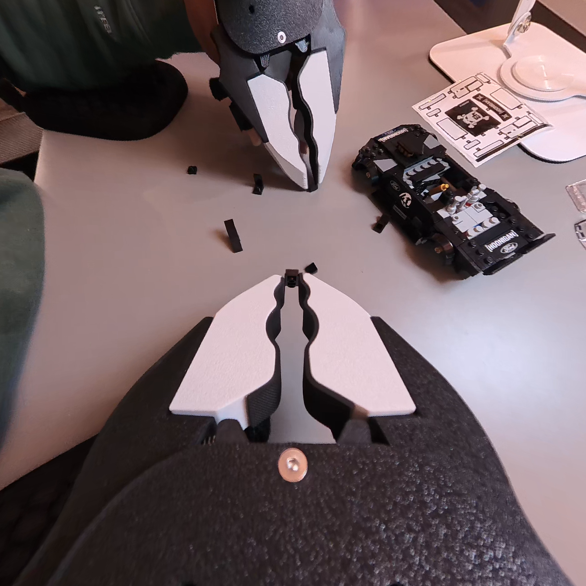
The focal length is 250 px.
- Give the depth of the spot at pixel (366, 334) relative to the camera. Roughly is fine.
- That's 3 inches.
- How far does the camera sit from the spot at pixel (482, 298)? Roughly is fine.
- Roughly 8 inches from the viewpoint.
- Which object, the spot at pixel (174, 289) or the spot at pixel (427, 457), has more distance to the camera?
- The spot at pixel (174, 289) is the more distant one.
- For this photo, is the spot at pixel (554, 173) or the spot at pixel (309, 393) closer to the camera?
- The spot at pixel (309, 393).
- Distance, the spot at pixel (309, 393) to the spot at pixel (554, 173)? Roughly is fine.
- 13 inches or so.
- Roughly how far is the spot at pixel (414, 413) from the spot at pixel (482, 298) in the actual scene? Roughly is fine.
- It comes to 7 inches.
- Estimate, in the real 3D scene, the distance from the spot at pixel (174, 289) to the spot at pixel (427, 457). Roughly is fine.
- Around 8 inches.
